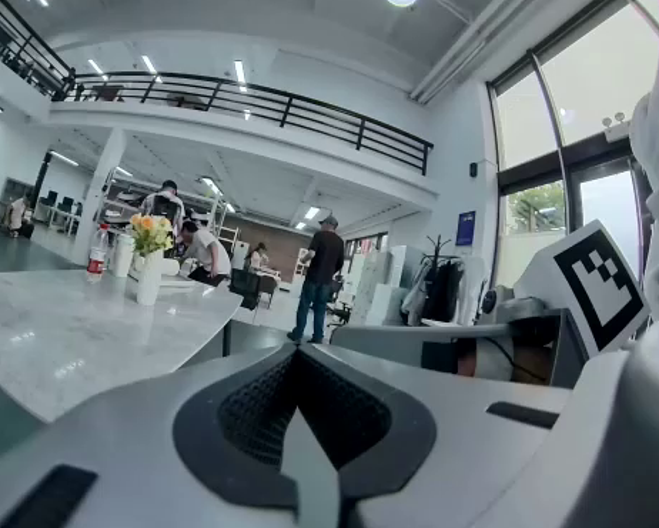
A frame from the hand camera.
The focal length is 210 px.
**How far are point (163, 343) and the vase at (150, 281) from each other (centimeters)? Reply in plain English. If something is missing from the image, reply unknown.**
The direct distance between point (163, 343) and the vase at (150, 281) works out to 28.4 cm.

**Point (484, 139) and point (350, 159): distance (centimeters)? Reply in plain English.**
The distance of point (484, 139) from point (350, 159) is about 202.8 cm.

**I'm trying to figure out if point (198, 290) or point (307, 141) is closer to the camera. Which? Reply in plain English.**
When point (198, 290) and point (307, 141) are compared by distance to the camera, the closer is point (198, 290).

